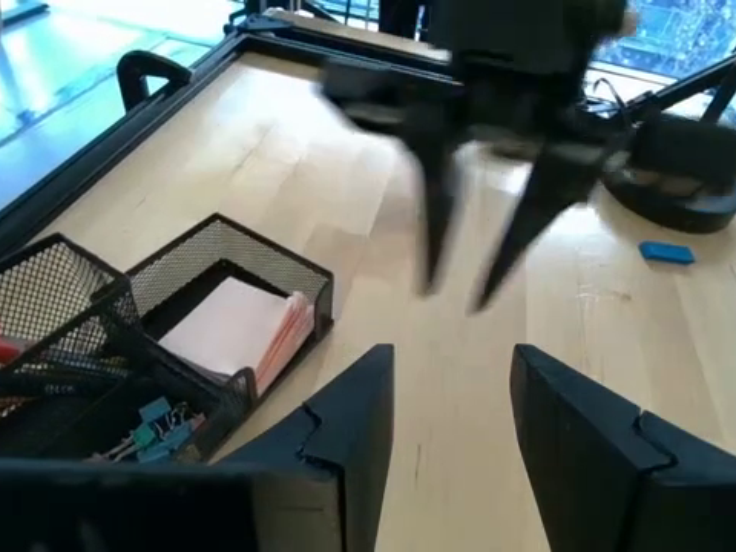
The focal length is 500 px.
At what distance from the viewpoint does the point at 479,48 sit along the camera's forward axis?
20.4 cm

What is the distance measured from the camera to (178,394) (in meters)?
0.288

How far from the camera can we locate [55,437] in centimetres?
24.9

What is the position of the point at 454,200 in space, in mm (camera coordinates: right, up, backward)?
(40, 35, -226)

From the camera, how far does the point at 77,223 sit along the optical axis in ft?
1.306

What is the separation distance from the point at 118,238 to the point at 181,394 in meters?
0.167

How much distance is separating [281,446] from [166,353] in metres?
0.238

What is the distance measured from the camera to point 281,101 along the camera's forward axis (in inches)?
22.80

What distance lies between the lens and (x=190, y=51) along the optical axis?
8.343 feet

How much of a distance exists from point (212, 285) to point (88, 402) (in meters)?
0.120

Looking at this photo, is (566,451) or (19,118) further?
(19,118)

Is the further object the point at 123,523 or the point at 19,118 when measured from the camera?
the point at 19,118

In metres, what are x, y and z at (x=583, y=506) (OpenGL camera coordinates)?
(0.031, -0.033, -0.068)

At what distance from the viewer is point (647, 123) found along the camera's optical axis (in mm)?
196

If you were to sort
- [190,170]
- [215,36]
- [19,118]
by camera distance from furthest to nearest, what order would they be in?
[215,36]
[19,118]
[190,170]

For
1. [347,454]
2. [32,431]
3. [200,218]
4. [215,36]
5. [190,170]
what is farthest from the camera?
[215,36]

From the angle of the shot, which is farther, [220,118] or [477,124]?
[220,118]

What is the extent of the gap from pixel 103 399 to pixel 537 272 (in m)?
0.333

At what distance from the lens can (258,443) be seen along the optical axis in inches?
2.54

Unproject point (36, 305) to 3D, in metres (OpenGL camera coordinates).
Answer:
(-0.165, -0.015, -0.254)

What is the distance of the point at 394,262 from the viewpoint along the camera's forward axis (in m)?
0.410

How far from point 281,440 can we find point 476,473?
0.254 meters

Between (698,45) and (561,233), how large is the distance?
2.919 meters
